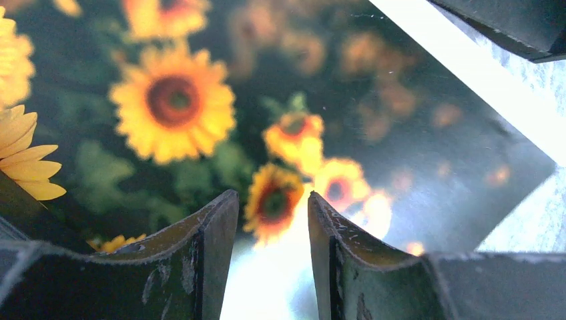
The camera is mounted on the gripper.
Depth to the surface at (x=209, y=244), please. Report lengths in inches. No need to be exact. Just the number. 3
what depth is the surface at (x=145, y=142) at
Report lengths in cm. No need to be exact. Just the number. 14
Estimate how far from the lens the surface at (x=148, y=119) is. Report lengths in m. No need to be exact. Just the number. 0.14
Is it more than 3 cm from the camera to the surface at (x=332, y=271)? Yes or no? yes
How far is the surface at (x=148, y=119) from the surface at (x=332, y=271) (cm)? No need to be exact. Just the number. 11
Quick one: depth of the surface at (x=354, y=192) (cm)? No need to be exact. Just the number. 17
